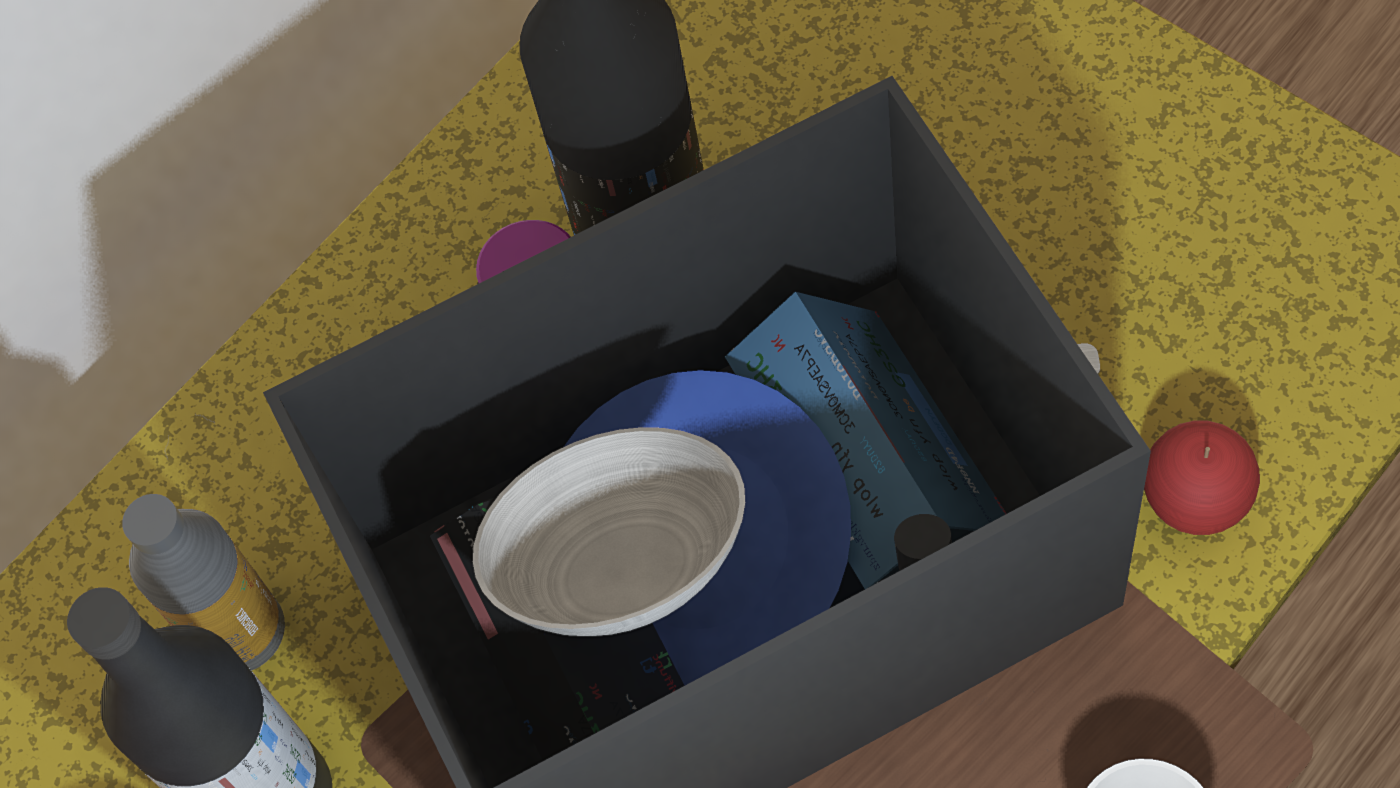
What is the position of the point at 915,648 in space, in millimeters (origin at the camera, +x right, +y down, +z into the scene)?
(114, 135, 1239)

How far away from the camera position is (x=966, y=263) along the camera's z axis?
1.293m

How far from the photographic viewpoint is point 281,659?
1400 mm

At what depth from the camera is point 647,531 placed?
125.0cm

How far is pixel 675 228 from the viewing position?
128.3 centimetres

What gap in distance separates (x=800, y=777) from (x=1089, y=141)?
18.06 inches

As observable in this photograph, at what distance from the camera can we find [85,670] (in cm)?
140.9

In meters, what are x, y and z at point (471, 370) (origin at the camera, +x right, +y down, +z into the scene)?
(-0.127, -0.013, 1.302)

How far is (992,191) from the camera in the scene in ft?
4.888

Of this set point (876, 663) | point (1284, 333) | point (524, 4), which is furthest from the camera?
point (524, 4)

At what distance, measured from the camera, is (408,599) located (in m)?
1.404

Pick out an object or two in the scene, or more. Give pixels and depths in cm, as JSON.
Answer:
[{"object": "bowl", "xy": [610, 531], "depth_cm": 125.7}]

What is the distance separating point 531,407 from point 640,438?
0.129 meters

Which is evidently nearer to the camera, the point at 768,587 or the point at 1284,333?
the point at 768,587

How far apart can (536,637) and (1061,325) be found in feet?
1.051

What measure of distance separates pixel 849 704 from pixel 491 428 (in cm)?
27.2

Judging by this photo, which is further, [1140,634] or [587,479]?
[1140,634]

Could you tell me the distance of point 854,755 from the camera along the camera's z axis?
133.8cm
